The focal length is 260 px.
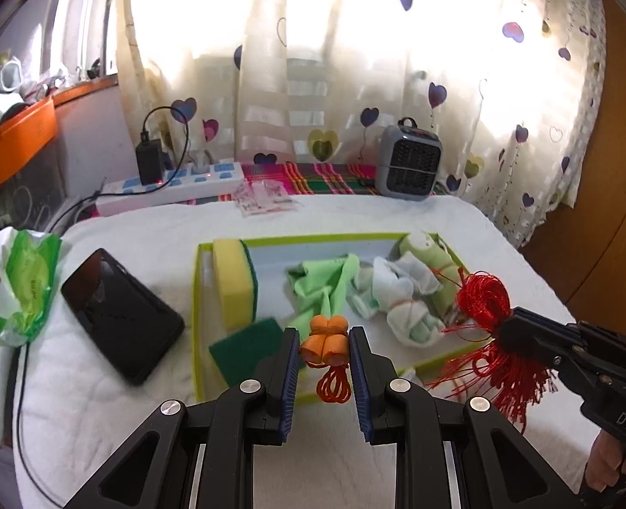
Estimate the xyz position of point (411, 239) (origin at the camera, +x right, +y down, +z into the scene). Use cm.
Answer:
(10.9, -1.7, 27.8)

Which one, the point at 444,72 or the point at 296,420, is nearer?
the point at 296,420

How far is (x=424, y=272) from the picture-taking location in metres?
0.236

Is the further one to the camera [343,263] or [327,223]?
[327,223]

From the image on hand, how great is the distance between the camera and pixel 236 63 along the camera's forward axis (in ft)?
1.129

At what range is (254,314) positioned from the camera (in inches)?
8.03

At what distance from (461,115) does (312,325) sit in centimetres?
59.9

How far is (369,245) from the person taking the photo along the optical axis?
0.937ft

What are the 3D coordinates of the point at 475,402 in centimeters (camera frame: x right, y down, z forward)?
(5.0, 4.5, 6.0)

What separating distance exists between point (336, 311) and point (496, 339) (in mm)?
125

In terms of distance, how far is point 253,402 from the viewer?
0.071 metres

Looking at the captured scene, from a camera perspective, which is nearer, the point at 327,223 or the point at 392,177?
the point at 327,223

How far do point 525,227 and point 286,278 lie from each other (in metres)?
0.924

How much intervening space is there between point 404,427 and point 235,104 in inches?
19.12

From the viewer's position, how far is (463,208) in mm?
468

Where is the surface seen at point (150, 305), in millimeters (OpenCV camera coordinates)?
(-144, 43, 198)

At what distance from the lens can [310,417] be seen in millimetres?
166

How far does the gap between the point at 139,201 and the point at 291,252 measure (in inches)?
10.35

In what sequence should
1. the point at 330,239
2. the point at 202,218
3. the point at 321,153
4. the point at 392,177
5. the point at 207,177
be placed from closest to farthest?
the point at 330,239
the point at 202,218
the point at 207,177
the point at 392,177
the point at 321,153

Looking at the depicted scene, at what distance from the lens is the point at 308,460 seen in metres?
0.140

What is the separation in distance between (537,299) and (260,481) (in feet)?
1.432

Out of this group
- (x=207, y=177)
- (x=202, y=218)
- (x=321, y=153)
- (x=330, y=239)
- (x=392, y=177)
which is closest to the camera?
(x=330, y=239)

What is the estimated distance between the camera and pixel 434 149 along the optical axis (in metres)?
0.400
